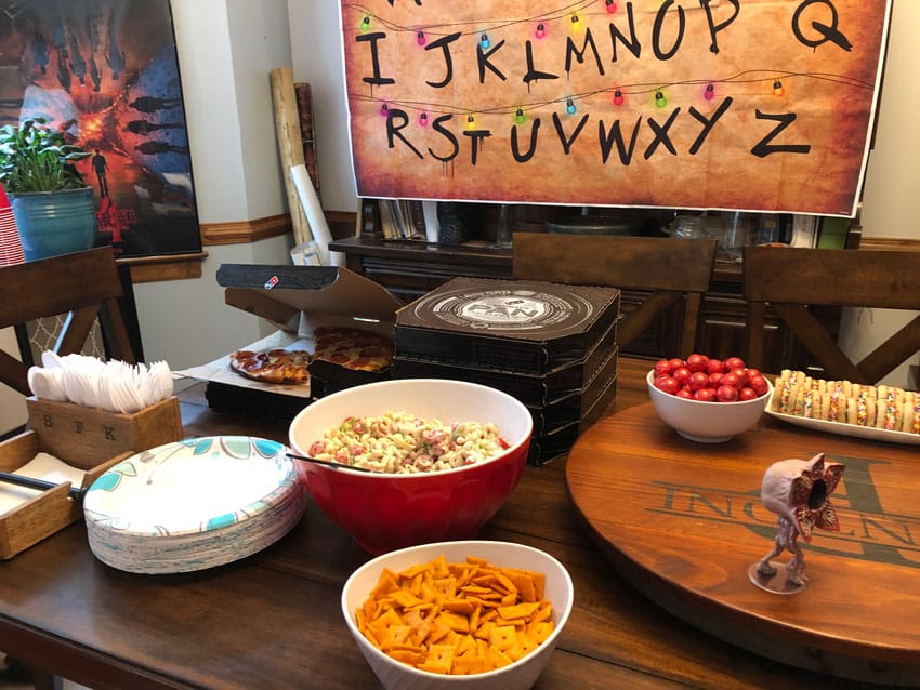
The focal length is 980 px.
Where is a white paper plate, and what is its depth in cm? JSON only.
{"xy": [194, 505], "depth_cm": 123.5}
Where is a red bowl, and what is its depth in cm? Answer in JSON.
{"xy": [415, 493], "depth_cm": 111.3}
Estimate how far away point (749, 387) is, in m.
1.355
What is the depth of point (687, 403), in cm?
133.7
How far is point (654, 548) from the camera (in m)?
1.130
